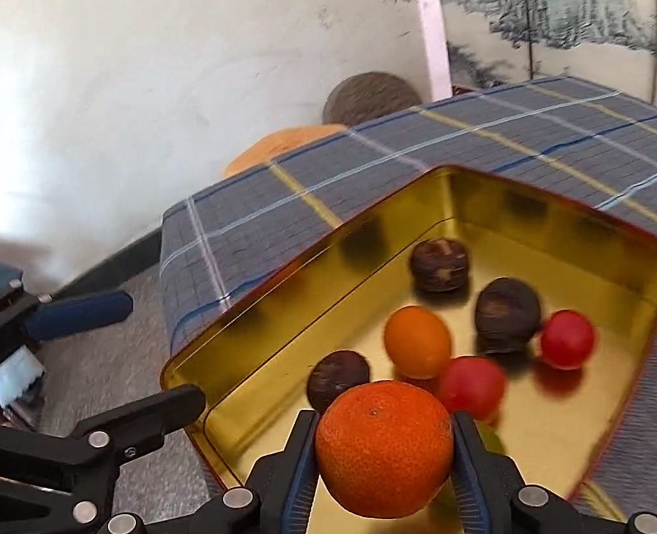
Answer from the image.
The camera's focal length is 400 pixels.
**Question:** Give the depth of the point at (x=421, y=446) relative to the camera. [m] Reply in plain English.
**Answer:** Along the camera's viewing axis, the point at (x=421, y=446) is 0.089m out.

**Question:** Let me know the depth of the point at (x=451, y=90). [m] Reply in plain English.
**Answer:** The estimated depth of the point at (x=451, y=90) from the camera is 1.686m.

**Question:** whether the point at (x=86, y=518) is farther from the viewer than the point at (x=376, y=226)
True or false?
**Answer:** False.

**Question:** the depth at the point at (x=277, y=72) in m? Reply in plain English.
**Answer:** The point at (x=277, y=72) lies at roughly 1.485m from the camera.

